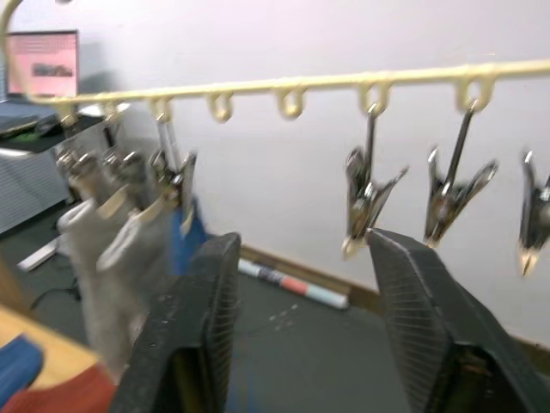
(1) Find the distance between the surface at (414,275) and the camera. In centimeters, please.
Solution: 7.2
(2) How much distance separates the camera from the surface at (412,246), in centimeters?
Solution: 8.1
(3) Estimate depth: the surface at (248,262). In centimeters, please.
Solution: 127.2
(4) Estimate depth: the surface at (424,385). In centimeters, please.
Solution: 6.6
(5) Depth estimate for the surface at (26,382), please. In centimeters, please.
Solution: 30.7
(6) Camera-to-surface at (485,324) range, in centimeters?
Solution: 6.2
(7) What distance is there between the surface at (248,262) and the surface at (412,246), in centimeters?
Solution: 121.7
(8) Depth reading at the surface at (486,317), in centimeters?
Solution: 6.3
